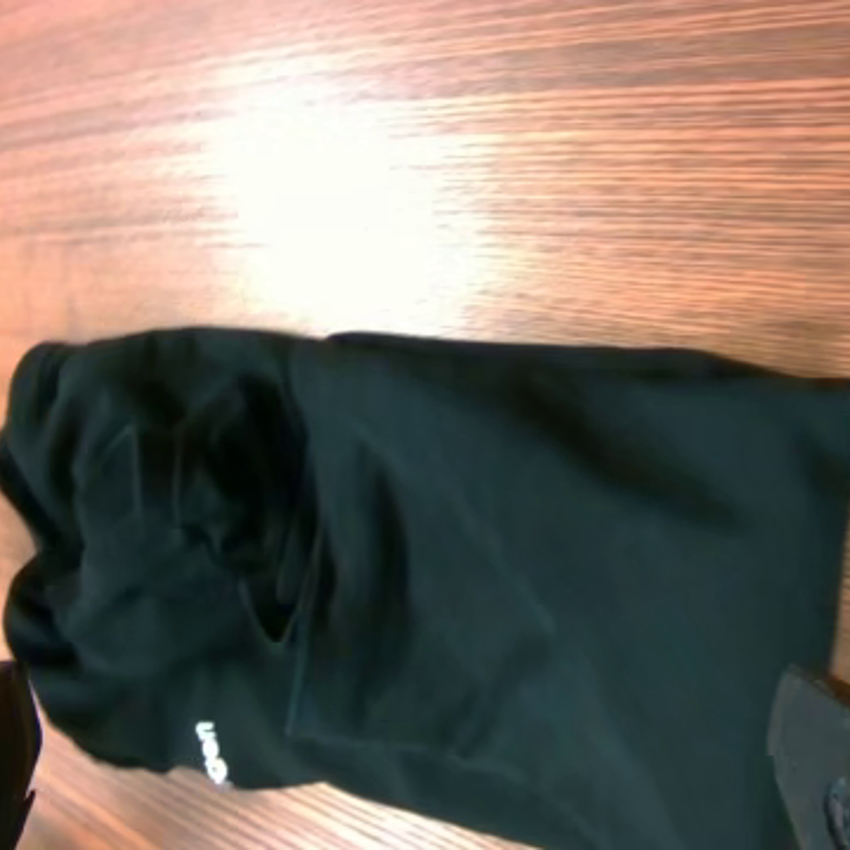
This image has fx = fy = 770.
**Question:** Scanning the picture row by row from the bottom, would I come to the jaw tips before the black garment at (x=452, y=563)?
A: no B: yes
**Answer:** B

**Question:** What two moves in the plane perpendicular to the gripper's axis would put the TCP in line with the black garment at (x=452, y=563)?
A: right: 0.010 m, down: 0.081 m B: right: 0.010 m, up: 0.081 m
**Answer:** A

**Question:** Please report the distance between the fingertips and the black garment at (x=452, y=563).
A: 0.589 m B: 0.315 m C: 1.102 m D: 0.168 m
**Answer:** D

